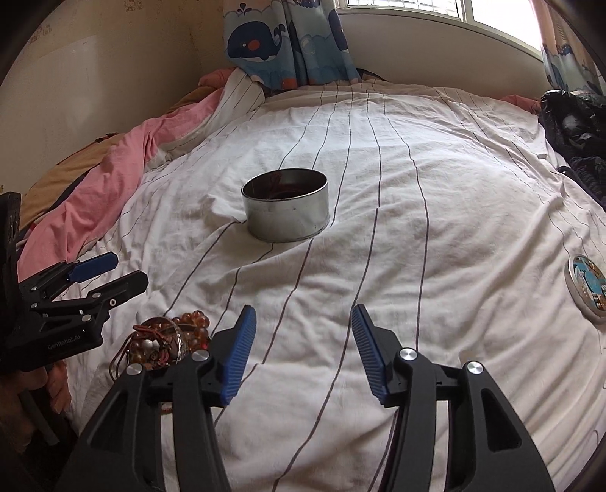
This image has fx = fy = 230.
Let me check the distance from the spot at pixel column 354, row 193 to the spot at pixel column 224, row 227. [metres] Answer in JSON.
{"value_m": 0.164}
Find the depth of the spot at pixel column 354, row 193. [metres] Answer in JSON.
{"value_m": 0.285}
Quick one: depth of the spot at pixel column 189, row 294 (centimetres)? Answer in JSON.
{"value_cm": 20.5}
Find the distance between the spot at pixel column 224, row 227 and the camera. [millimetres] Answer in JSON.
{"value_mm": 234}
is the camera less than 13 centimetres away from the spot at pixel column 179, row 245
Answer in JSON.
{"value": false}
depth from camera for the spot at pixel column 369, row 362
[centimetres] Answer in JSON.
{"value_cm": 8.3}
